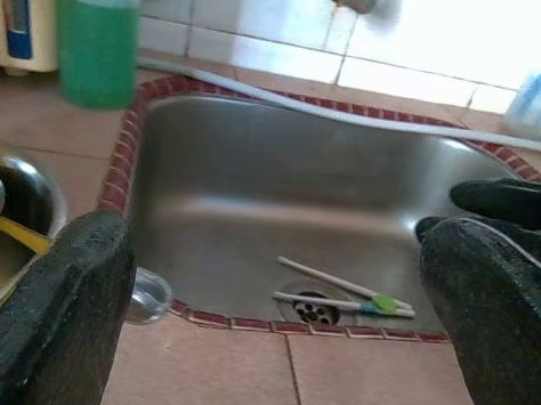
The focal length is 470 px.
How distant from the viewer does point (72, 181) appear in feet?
0.920

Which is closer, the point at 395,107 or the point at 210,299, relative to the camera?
the point at 210,299

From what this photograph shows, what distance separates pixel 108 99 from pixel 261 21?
0.795 feet

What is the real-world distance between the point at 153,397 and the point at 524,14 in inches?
24.78

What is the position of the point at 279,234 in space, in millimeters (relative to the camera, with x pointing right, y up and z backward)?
(10, -39, -559)

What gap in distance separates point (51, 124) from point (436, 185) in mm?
436

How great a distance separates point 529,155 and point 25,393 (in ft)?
1.922

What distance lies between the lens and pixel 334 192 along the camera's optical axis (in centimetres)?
57.5

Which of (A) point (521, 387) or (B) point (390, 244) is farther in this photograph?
(B) point (390, 244)

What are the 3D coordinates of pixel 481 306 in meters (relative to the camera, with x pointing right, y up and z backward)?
(0.037, -0.018, -0.081)

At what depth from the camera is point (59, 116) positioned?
0.345 meters

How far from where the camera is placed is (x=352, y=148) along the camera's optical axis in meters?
0.542

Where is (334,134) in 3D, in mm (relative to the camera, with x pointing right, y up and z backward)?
(73, 78, -527)

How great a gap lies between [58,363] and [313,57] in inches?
21.78

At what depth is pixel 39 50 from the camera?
0.346 m

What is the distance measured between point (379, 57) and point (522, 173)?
0.220m

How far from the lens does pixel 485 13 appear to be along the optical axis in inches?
22.63

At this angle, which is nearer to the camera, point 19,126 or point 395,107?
point 19,126

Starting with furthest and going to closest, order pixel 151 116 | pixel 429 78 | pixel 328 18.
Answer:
pixel 429 78, pixel 328 18, pixel 151 116

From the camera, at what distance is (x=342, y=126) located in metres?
0.523

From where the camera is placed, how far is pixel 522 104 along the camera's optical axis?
552 mm

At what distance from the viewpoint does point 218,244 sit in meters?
0.518

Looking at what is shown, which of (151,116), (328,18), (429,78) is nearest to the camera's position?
(151,116)
